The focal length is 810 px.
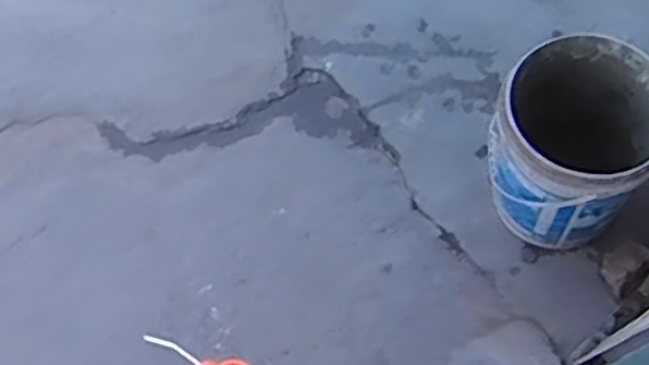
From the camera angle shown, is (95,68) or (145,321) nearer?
(145,321)

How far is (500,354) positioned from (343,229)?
0.404 meters

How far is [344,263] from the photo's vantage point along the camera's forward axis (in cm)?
164.3

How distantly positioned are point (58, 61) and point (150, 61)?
19.8 centimetres

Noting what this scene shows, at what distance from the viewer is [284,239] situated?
167.8 cm

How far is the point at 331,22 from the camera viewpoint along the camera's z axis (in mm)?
1901

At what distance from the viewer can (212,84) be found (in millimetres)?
1850

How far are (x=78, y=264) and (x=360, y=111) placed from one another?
0.677 metres

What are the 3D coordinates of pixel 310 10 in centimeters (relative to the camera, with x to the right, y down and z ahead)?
(-3.1, -40.3, 190.9)

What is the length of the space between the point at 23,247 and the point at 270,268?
1.647 ft

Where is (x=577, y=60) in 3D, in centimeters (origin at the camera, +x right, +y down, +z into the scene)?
(46.8, -22.6, 148.0)

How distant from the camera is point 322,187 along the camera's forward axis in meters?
1.745

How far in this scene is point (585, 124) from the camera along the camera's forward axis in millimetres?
1537

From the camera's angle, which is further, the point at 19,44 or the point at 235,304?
the point at 19,44

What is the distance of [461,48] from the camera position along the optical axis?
1841 mm

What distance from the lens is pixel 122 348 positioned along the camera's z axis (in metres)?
1.607

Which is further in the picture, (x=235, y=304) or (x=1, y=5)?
(x=1, y=5)

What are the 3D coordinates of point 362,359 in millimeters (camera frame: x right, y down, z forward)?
(72, 335, 1538)

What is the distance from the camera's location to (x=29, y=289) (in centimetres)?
163.8

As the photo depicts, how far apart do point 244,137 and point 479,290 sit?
607mm

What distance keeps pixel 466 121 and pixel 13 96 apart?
99.0 cm
